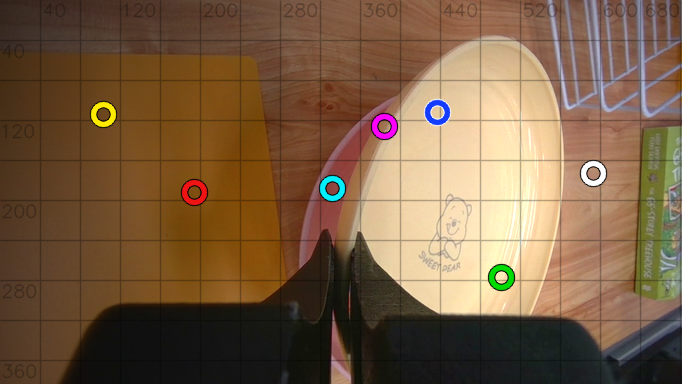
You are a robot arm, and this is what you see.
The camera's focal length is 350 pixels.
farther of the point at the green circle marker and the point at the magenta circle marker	point at the green circle marker
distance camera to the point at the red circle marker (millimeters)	174
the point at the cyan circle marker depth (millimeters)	183
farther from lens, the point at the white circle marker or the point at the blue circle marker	point at the white circle marker
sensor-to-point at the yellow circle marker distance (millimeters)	153
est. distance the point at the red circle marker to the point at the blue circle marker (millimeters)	126
